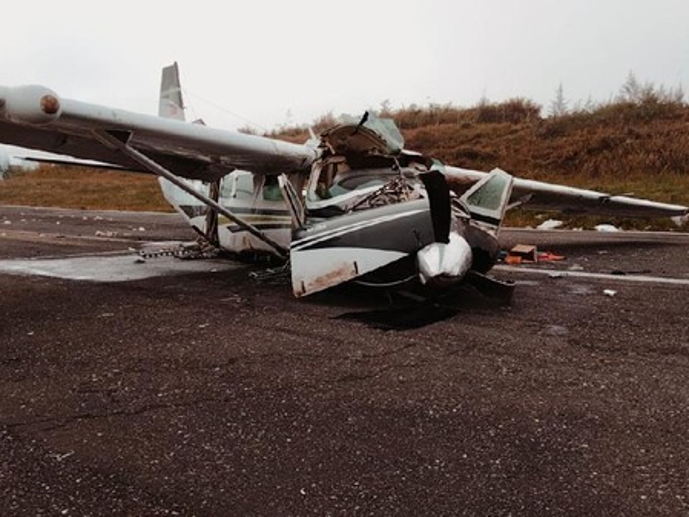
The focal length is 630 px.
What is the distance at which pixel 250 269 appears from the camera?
10.2 m

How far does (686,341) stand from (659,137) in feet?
66.7

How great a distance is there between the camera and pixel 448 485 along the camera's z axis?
2667mm

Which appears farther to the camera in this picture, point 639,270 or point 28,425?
point 639,270

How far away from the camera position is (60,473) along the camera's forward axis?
9.29 feet

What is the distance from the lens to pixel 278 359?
4.68 metres

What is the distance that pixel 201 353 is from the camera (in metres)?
4.89

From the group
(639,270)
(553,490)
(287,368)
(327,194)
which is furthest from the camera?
(639,270)

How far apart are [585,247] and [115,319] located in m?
9.30

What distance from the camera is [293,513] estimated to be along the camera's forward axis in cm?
247

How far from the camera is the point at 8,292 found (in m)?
7.83

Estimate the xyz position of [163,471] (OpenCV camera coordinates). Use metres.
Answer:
(-0.81, 0.96, 2.84)

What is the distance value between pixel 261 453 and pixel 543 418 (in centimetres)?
152

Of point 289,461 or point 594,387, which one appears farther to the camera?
point 594,387

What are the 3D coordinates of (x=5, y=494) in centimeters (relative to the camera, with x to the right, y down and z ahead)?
(-140, 98, 262)

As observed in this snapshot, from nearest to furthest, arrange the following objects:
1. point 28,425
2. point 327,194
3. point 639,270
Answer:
point 28,425 → point 327,194 → point 639,270

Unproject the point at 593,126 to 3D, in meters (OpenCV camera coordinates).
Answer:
(10.03, -5.33, 25.55)

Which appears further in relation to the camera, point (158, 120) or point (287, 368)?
point (158, 120)

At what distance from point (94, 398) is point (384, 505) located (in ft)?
7.11

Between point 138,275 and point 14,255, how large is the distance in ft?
13.2

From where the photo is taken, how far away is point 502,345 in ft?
16.2

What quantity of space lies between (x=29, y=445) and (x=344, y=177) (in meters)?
5.05

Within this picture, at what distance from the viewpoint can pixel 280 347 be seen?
5.04m
